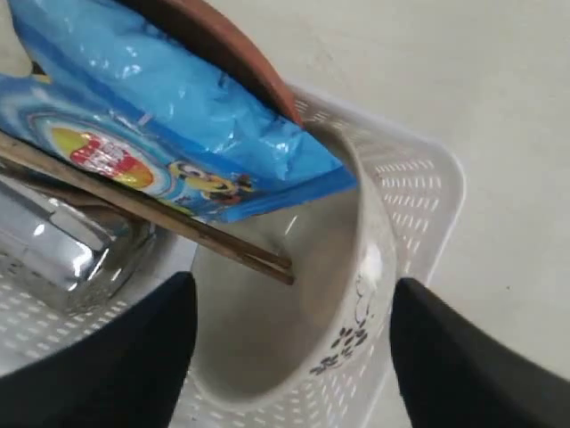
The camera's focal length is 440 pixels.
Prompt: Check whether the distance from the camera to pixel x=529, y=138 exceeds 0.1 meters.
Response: yes

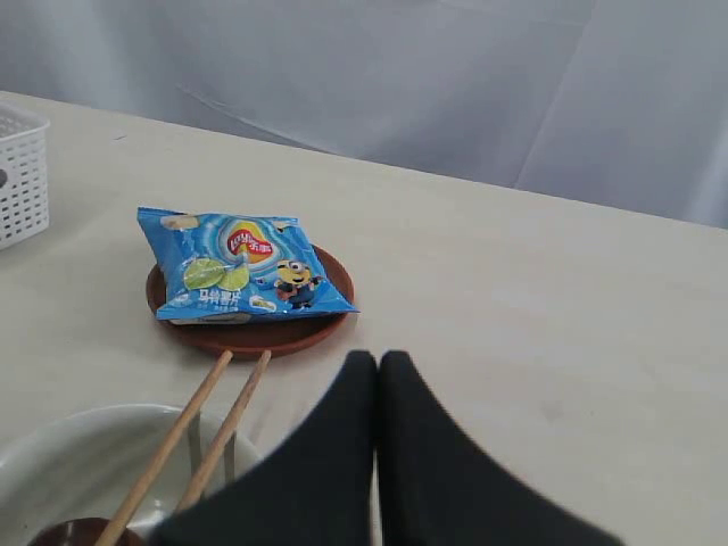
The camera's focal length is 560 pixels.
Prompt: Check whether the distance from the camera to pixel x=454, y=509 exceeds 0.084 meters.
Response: no

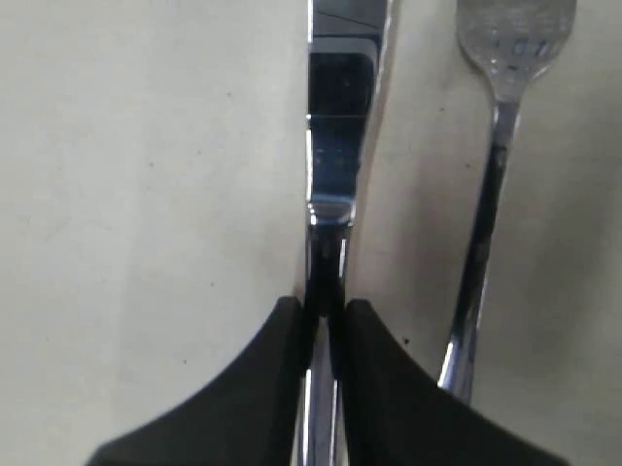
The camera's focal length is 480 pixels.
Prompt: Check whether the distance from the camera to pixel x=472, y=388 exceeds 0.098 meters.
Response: yes

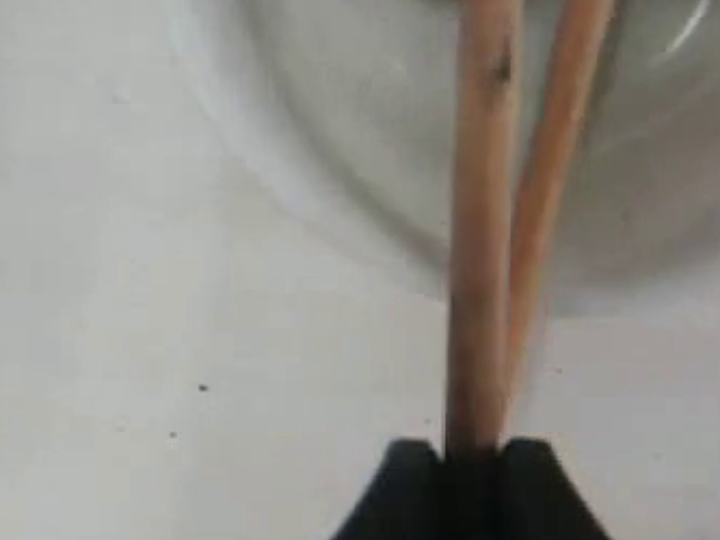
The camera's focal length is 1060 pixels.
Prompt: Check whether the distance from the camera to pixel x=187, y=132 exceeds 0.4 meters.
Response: no

